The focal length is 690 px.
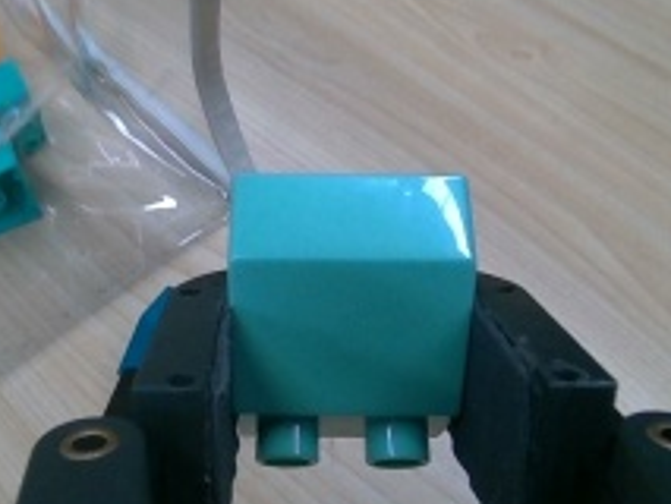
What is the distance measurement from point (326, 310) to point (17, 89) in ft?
0.66

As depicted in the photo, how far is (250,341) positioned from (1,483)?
0.15m

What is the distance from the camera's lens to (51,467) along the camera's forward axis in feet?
0.21

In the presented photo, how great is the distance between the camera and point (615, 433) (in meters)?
0.07

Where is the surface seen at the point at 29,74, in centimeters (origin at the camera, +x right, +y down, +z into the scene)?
(-13.3, -7.7, 29.0)

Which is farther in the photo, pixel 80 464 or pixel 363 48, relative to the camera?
pixel 363 48

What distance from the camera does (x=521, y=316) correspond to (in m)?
0.09

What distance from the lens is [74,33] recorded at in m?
0.30

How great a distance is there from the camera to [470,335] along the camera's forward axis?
0.09 m

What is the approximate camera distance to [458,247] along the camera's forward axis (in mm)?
92

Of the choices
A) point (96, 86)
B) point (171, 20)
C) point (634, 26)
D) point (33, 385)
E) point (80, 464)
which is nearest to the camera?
point (80, 464)

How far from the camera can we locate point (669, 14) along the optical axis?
345 millimetres

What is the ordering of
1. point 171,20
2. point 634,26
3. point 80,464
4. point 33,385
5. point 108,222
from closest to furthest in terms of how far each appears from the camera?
point 80,464 → point 33,385 → point 108,222 → point 171,20 → point 634,26

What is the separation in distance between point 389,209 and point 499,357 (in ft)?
0.08

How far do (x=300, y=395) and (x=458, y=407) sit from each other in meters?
0.02

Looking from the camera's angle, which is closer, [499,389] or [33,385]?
[499,389]

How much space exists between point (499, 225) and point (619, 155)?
66 millimetres

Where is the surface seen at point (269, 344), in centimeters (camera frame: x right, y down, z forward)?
(-0.9, 1.3, 9.2)

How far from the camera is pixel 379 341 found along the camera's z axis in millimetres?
92

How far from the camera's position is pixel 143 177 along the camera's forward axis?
26.6 centimetres

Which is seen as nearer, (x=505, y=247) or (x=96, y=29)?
(x=505, y=247)

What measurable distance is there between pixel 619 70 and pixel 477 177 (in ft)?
0.32

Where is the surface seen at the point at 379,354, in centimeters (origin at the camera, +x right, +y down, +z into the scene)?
(0.6, 1.4, 9.3)
